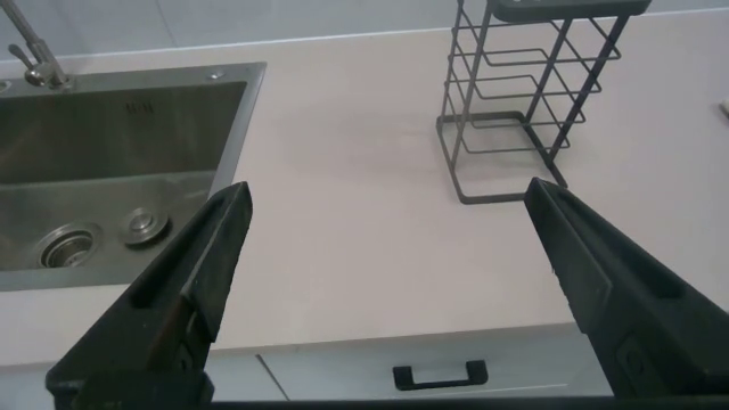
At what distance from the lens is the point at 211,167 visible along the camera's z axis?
72.8 centimetres

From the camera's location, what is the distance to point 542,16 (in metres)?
0.286

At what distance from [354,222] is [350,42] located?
45.0 centimetres

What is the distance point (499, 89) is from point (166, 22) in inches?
24.29

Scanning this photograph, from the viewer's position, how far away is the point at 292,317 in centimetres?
32.8

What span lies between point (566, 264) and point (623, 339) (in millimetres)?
27

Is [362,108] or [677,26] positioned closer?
[362,108]

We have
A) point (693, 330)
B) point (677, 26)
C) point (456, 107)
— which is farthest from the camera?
point (677, 26)

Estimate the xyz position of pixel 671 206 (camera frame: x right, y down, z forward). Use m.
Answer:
(0.333, -0.003, 0.399)

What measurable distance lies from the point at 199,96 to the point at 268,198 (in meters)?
0.328

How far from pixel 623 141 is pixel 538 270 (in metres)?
0.258

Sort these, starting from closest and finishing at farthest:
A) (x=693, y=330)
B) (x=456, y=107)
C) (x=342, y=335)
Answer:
(x=693, y=330), (x=342, y=335), (x=456, y=107)

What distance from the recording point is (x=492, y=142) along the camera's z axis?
480mm

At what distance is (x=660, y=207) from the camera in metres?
0.398

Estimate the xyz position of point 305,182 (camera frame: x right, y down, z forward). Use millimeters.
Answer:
(-69, -32, 442)

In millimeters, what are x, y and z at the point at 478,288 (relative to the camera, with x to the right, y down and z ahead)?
(104, 72, 339)

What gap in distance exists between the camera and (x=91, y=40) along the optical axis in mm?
711

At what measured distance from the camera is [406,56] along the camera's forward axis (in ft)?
2.151

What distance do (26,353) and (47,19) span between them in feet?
2.195

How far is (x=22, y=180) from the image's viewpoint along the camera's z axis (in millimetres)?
734

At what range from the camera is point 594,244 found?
9.4cm

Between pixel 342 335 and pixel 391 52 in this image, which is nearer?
pixel 342 335

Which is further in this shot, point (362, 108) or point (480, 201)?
point (362, 108)
